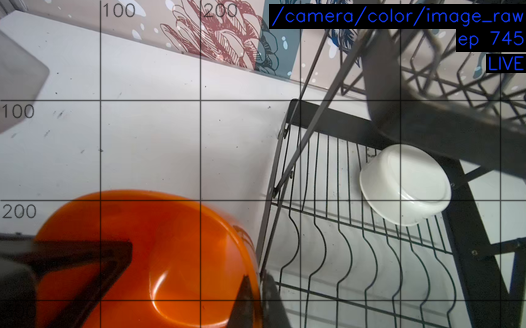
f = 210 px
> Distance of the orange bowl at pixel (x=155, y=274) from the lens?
0.147 meters
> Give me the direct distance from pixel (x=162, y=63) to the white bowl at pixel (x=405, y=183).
0.473 meters
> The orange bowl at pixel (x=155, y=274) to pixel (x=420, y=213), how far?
0.310 meters
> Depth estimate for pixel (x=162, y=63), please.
0.424 meters
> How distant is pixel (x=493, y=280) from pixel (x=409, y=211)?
0.110 meters
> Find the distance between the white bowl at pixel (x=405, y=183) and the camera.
0.280 meters
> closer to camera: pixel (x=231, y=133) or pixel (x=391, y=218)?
Pixel (x=391, y=218)
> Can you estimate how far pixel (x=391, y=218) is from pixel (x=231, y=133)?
0.274 meters
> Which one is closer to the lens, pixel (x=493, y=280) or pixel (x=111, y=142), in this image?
Pixel (x=493, y=280)
